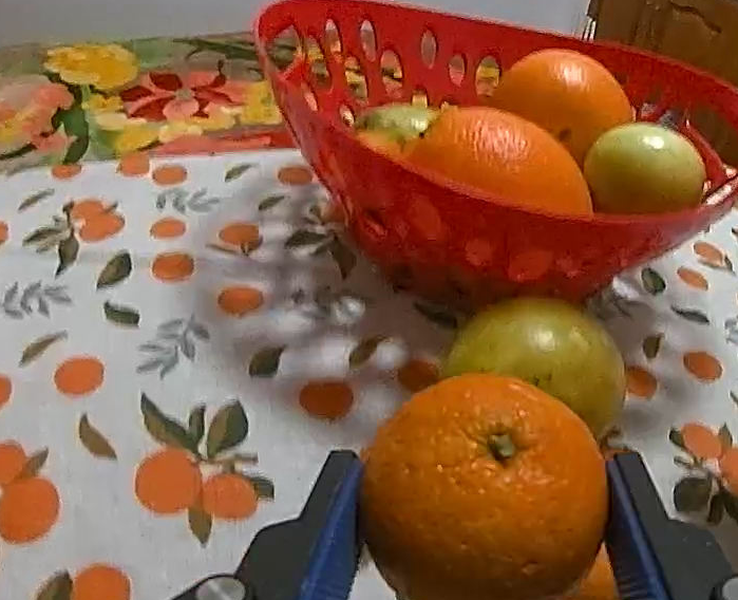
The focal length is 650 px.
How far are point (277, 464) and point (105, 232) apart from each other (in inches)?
6.43

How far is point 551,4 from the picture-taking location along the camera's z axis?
2179mm

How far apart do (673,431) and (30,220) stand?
1.088 ft

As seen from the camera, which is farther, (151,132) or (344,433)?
(151,132)

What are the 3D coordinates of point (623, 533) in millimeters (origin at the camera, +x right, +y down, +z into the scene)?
(40, 38, 93)

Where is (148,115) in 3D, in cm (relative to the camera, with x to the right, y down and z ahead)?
(-38.5, -30.7, 103.3)

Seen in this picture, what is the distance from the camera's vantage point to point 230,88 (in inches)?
44.98

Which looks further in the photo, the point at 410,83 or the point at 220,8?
the point at 220,8

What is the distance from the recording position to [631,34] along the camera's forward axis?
196.3 centimetres

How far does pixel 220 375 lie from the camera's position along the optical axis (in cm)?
25.0

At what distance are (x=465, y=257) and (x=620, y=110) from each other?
0.132 meters

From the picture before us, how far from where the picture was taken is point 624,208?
0.865 ft

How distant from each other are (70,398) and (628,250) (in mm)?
217

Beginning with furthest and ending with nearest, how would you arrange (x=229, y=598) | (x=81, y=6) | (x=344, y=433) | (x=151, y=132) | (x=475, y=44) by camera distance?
1. (x=81, y=6)
2. (x=151, y=132)
3. (x=475, y=44)
4. (x=344, y=433)
5. (x=229, y=598)

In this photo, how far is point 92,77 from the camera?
3.659 feet

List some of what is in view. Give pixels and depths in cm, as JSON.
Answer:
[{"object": "orange", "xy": [486, 498], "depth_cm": 9.6}]

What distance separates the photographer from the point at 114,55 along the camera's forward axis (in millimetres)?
1195

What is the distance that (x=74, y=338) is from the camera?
0.255 metres
